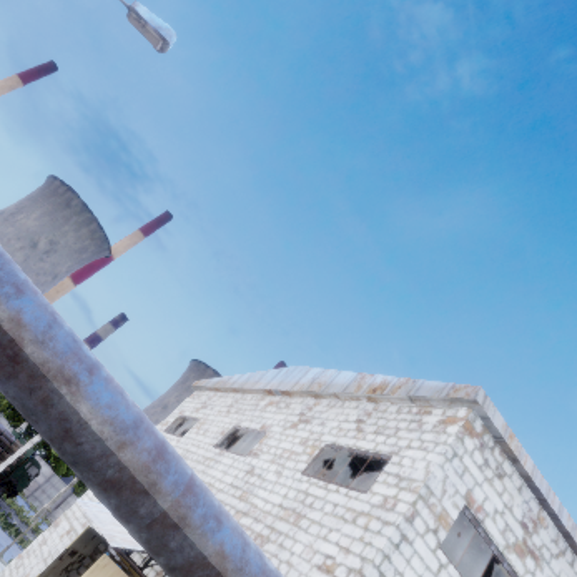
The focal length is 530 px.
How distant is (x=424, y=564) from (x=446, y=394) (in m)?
3.45

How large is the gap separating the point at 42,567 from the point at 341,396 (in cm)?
1306

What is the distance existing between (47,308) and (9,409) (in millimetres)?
80815

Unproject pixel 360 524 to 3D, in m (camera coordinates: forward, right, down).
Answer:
(10.93, 1.50, 4.69)

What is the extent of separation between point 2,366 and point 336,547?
893 centimetres

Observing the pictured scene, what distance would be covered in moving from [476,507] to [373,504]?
2188 millimetres

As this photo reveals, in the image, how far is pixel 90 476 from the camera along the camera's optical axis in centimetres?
393

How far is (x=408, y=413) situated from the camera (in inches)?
516

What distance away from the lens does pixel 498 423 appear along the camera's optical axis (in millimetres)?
11434

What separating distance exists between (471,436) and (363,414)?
12.0ft

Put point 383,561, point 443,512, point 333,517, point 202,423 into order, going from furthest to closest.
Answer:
point 202,423 > point 333,517 > point 443,512 > point 383,561

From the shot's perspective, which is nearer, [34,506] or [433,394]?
[433,394]

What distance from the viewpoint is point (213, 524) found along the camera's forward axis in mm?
4173

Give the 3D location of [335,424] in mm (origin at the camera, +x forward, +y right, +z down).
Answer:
(15095, 1392, 3765)

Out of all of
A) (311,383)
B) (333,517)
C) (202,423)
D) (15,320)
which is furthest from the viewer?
(202,423)

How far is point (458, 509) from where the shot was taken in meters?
10.9

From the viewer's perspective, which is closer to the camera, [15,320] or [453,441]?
[15,320]

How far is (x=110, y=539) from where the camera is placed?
1436 centimetres

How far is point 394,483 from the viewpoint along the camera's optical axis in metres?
11.3

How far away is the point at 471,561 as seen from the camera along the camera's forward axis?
1690 centimetres

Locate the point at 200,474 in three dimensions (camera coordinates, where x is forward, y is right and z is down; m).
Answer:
(18.38, -2.75, 6.06)

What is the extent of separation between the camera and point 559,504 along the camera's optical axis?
1205 centimetres

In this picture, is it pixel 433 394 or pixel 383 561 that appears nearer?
pixel 383 561
